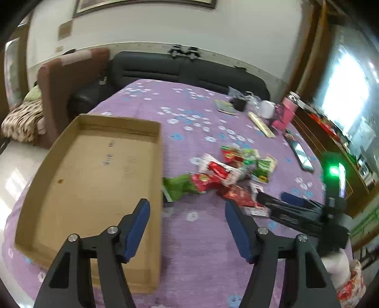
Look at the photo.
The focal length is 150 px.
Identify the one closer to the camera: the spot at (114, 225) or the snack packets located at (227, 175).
spot at (114, 225)
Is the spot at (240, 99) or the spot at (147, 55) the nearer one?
spot at (240, 99)
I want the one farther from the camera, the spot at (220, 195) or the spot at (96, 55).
spot at (96, 55)
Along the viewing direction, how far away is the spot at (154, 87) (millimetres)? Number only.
556
